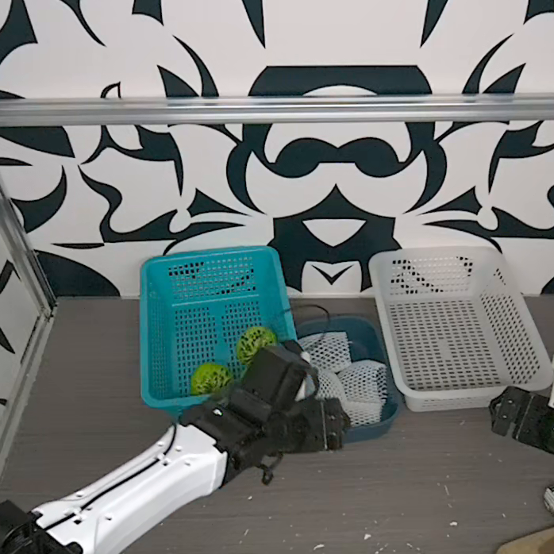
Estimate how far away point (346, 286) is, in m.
1.251
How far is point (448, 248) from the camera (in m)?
1.180
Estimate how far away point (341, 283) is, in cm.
124.7
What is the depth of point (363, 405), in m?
1.015
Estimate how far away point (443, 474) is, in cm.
98.3
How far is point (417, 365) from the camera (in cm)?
111.6
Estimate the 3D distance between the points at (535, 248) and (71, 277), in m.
0.930
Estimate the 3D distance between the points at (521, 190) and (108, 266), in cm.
79.1
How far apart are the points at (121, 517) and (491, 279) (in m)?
0.907
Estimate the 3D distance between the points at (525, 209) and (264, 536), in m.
0.758
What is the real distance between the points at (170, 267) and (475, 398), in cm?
62.3
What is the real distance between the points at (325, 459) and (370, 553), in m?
0.236
